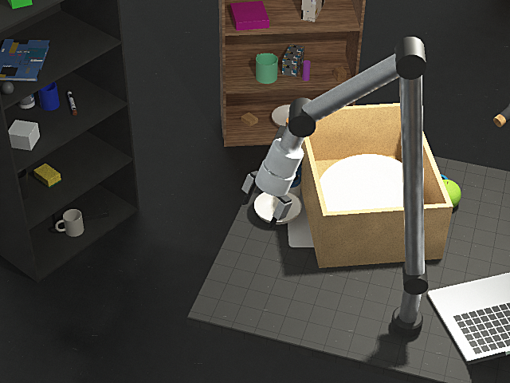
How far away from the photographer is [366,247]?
7.156 ft

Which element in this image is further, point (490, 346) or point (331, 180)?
point (331, 180)

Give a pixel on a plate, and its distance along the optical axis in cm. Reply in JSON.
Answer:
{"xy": [363, 183], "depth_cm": 233.6}

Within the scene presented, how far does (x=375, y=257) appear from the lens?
7.240 ft

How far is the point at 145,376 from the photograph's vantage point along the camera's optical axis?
309.0 centimetres

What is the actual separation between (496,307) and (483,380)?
20.1 centimetres

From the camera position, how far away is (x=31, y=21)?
10.582ft

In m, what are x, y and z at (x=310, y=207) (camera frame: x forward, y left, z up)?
(2.279, -0.135, -0.038)

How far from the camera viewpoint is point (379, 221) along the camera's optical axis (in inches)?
83.79

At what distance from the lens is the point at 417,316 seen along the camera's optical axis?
2.05m

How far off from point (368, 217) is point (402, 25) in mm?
2817

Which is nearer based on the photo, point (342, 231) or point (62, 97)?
point (342, 231)

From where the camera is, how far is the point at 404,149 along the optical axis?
5.678 feet

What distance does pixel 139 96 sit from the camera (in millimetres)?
4254

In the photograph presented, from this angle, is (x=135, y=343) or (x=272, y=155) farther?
(x=135, y=343)

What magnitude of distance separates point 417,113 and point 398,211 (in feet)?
1.59

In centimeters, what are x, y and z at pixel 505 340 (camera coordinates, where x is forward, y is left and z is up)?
(203.7, -54.8, -32.5)

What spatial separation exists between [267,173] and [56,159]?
186.9 cm
